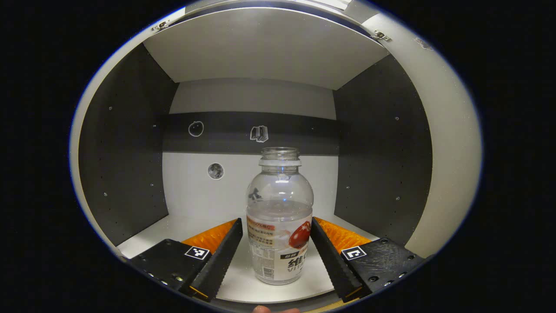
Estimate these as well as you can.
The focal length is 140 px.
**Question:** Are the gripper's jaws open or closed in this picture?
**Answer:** The jaws are open, with one on each side of the bottle.

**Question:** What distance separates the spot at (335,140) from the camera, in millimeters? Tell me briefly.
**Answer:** The depth of the spot at (335,140) is 354 mm.

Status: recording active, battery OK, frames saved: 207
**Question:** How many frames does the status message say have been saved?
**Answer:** 207 frames

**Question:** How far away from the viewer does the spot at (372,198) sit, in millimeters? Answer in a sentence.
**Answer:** From the look of it, the spot at (372,198) is 220 mm from the camera.

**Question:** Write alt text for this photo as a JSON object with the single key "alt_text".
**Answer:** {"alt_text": "Fisheye view of a clear plastic bottle with a label between two black and orange gripper jaws, inside a box-like space with dark side walls."}

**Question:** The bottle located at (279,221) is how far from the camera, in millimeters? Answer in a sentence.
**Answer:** The bottle located at (279,221) has a depth from the camera of 95 mm.

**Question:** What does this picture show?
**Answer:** A wide-angle camera view shows a clear, uncapped bottle standing between two gripper jaws in a compartment with dark sides and a pale floor.

